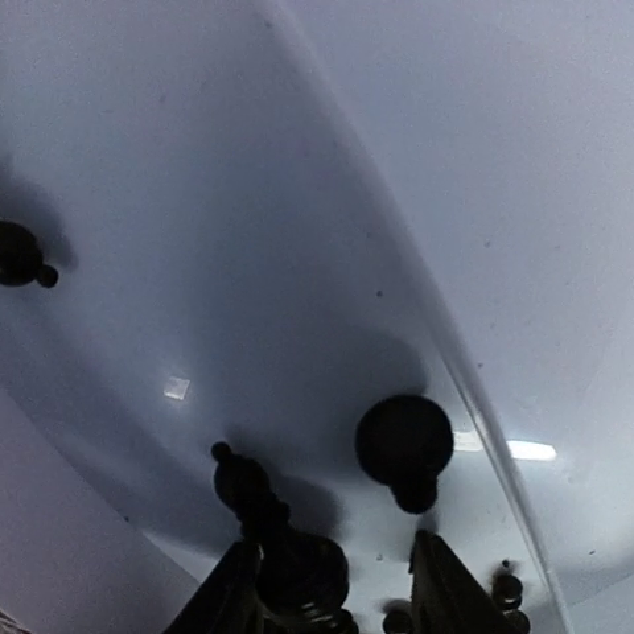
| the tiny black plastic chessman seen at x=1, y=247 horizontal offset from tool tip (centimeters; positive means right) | -5.2 |
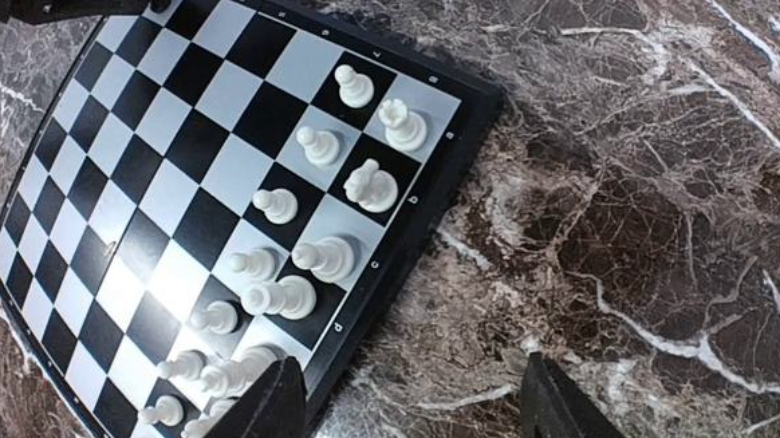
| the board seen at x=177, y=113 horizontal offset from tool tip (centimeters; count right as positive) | -13.0 |
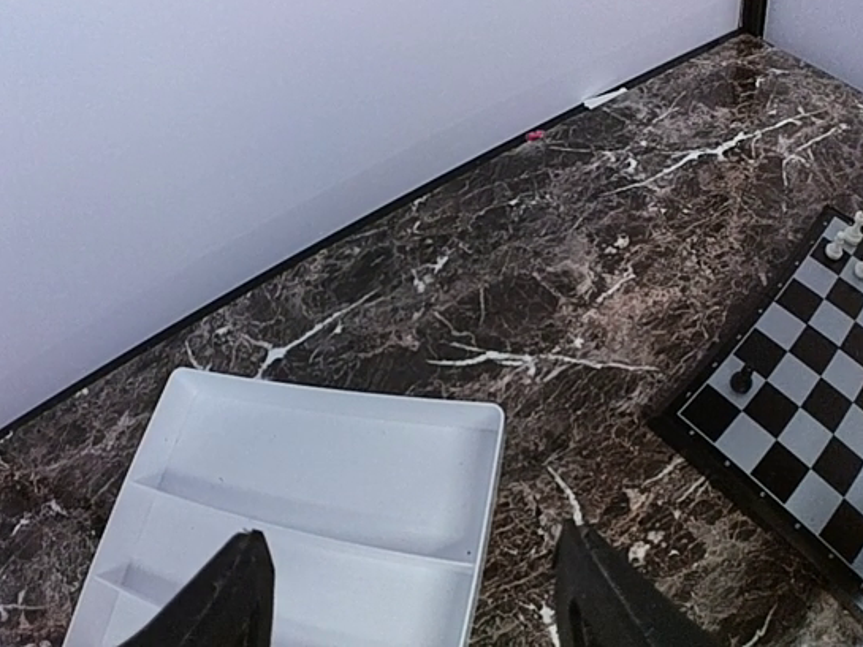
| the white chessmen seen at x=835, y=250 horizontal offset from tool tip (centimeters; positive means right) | +35.4 |
